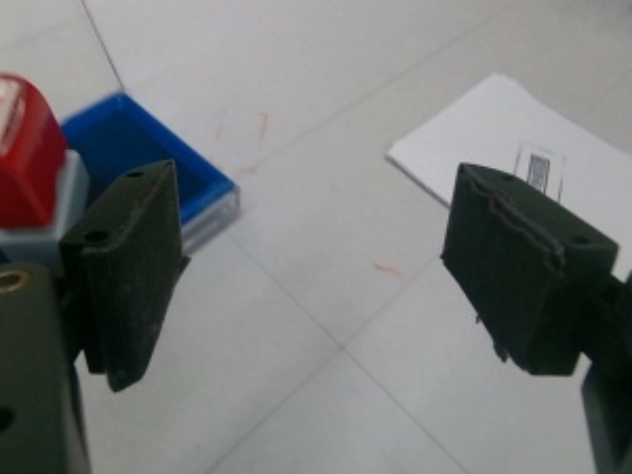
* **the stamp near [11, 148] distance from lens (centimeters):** 13.7
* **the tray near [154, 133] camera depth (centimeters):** 20.9
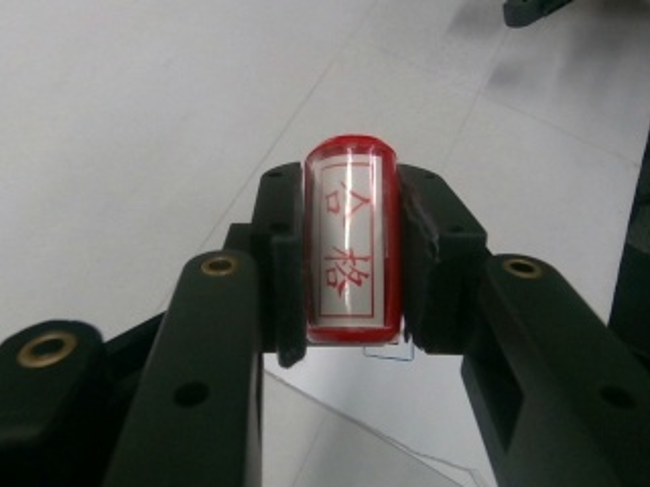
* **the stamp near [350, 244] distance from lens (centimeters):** 9.9
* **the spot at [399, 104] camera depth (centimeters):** 27.6
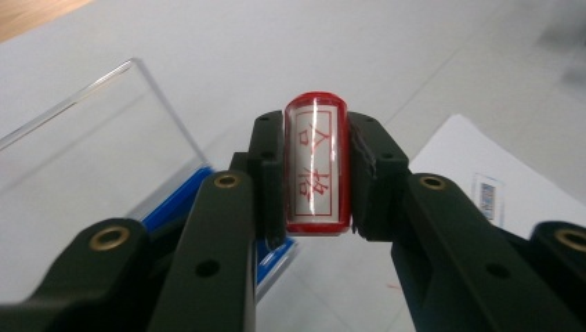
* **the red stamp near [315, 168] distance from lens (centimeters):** 9.8
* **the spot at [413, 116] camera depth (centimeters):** 26.4
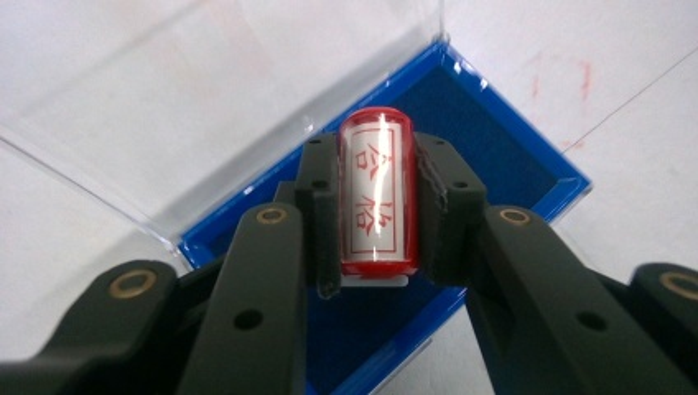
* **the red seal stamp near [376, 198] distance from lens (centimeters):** 9.8
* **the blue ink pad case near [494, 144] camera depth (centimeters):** 13.8
